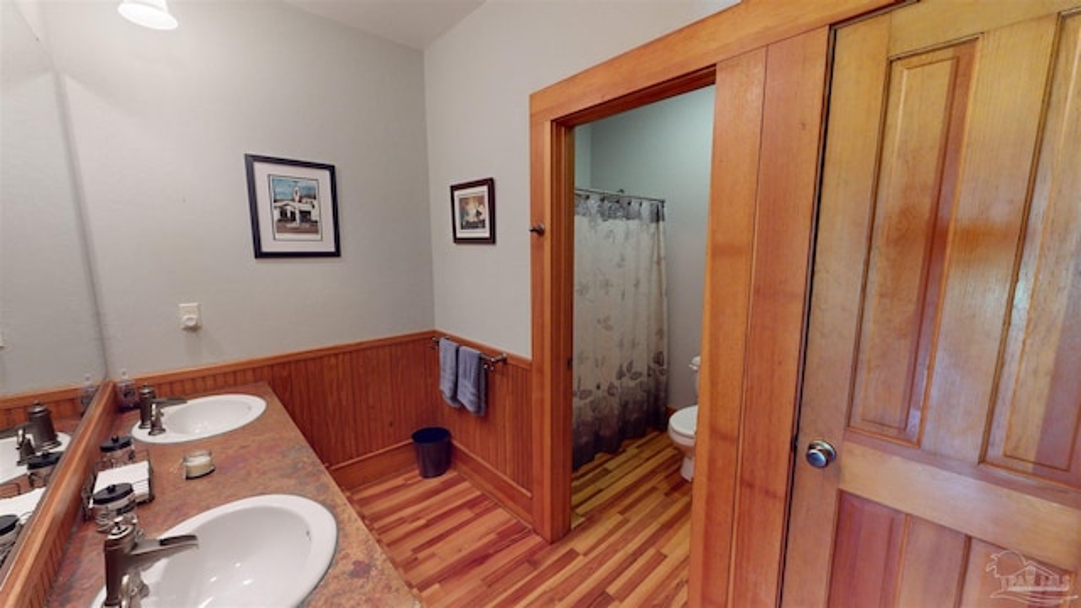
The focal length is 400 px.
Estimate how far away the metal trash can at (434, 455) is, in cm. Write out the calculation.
Endpoints: (431, 426), (431, 478)
Real size ~ 32.8 cm
Apparent size = 478 - 426 = 52 px
Distance = focal length * real size / apparent size = 400 * 32.8 / 52 = 252.3 cm
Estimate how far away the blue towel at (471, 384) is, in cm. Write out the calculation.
Endpoints: (472, 348), (471, 413)
Real size ~ 36.0 cm
Apparent size = sqrt((472 - 471)**2 + (413 - 348)**2) = 65 px
Distance = focal length * real size / apparent size = 400 * 36.0 / 65 = 221.5 cm
